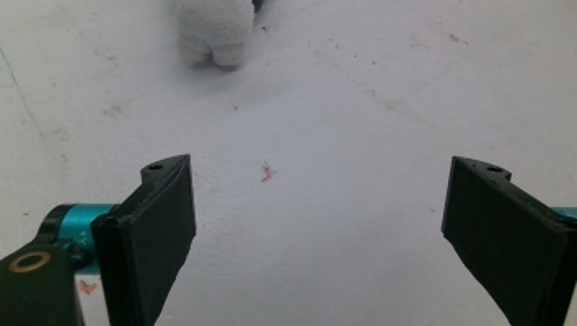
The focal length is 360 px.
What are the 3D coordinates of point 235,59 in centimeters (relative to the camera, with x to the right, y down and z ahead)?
(-3.5, -6.8, 23.3)

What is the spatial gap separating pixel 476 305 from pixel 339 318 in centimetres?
6.0

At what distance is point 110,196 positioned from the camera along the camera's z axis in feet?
0.593

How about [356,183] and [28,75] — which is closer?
[356,183]

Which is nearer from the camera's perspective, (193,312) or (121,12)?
(193,312)

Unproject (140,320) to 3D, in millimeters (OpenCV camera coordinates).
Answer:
(-29, 31, 70)

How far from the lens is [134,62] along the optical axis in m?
0.245

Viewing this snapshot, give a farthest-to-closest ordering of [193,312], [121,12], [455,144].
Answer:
[121,12] > [455,144] > [193,312]

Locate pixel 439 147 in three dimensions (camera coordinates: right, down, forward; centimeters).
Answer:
(8.7, -0.9, 20.5)

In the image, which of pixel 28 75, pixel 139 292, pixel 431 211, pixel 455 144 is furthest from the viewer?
pixel 28 75

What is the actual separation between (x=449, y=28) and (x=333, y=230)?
0.204 metres

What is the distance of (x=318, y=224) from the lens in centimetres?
17.4

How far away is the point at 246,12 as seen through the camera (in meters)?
0.215

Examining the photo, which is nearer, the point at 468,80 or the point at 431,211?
the point at 431,211

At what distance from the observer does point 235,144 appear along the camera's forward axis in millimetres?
203

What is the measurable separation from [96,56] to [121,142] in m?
0.090

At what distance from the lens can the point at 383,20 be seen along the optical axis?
0.927 feet

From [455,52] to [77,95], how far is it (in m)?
0.264

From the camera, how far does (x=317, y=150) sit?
202 mm

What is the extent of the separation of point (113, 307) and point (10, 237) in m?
0.138

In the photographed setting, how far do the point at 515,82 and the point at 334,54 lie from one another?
12.5 centimetres

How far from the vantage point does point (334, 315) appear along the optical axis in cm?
14.9

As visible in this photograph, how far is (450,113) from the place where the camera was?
0.222 meters
